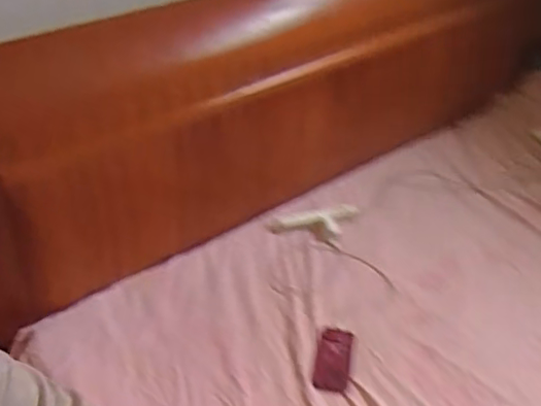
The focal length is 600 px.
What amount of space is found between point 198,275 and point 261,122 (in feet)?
1.223

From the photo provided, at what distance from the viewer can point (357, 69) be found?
1401 millimetres

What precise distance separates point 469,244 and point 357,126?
41.0 centimetres

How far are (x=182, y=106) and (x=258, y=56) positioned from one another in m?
0.224

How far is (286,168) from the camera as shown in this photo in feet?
5.158

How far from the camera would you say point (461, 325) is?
4.345ft

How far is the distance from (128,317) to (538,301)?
91.6 centimetres

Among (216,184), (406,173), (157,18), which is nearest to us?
(157,18)

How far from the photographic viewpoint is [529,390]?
1203mm

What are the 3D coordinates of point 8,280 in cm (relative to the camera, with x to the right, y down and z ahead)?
(-49.0, 14.6, 111.4)

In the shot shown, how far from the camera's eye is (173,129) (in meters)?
1.231

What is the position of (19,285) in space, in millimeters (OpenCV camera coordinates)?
(-472, 156, 1119)

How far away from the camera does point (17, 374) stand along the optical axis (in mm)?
498

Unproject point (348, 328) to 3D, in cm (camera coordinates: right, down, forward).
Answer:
(16.9, 27.0, 131.0)

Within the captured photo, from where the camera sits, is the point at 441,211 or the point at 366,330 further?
the point at 441,211

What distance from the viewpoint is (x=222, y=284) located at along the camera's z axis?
4.431 feet

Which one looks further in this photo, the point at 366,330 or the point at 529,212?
the point at 529,212

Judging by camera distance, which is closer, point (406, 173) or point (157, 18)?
point (157, 18)

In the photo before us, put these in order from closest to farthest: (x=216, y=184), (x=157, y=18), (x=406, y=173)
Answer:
(x=157, y=18) < (x=216, y=184) < (x=406, y=173)

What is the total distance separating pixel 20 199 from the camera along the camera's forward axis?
102.5 centimetres

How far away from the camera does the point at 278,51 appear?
1335mm

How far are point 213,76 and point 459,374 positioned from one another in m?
0.775

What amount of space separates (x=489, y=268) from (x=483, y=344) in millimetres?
222
